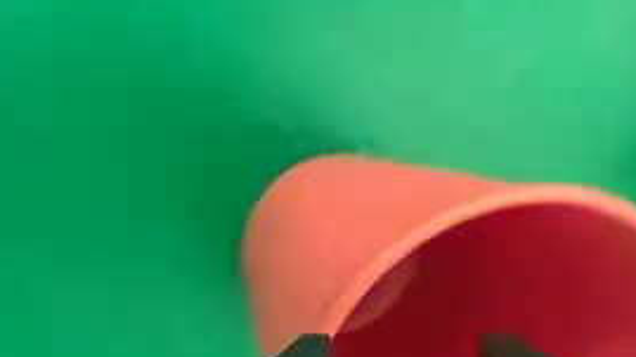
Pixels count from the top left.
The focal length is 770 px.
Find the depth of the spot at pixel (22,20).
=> 198 mm
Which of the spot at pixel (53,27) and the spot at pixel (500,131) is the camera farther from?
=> the spot at pixel (500,131)
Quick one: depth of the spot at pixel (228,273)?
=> 229 mm
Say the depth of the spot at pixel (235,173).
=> 223 mm
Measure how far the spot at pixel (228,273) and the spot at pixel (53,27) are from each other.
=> 82 mm
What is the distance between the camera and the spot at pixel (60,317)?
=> 218 mm
